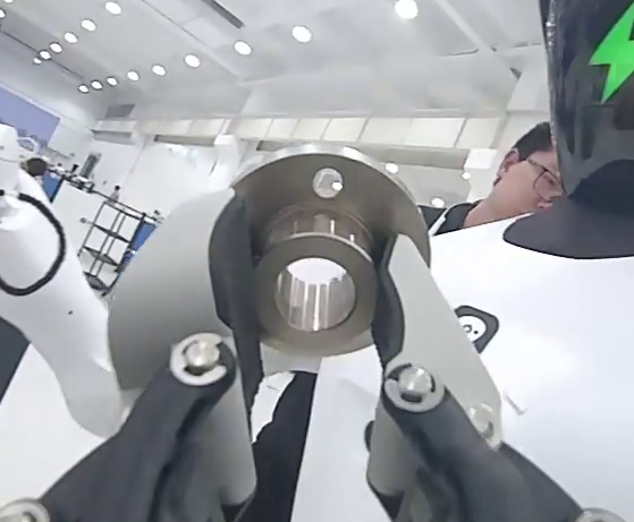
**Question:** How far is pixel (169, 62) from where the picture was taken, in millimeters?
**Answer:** 8667 millimeters

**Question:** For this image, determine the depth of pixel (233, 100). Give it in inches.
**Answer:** 350.1 inches

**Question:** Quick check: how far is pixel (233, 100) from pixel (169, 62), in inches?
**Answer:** 46.3 inches

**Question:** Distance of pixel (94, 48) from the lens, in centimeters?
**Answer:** 823.3 centimeters

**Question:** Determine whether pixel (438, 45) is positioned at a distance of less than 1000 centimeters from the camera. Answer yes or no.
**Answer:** Yes

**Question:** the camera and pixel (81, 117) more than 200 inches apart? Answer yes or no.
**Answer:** Yes

